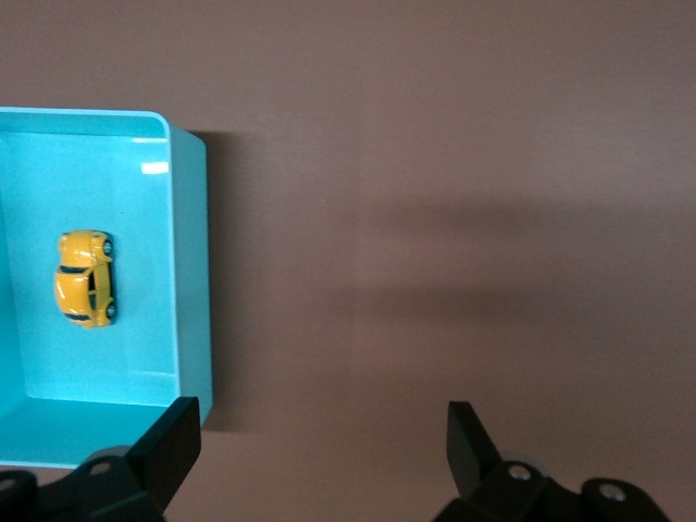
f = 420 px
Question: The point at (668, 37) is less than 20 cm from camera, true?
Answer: nope

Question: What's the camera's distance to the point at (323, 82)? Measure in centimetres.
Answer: 40.6 cm or so.

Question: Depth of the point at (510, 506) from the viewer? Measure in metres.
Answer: Around 0.092 m.

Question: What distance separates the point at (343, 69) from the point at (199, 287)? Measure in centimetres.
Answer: Just about 25.6 cm.

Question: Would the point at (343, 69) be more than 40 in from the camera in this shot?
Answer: nope

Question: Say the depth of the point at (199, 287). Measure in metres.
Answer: Approximately 0.422 m.

